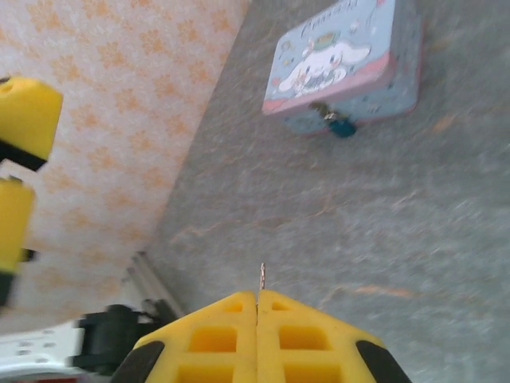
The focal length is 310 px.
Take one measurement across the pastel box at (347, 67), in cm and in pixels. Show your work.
Physical size ~ 18.4 cm
Edges: (272, 67), (420, 67)
Size in the image = 420 - 272 = 148 px
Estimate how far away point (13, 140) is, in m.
0.208
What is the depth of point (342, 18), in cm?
35.3
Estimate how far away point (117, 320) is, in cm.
43.3
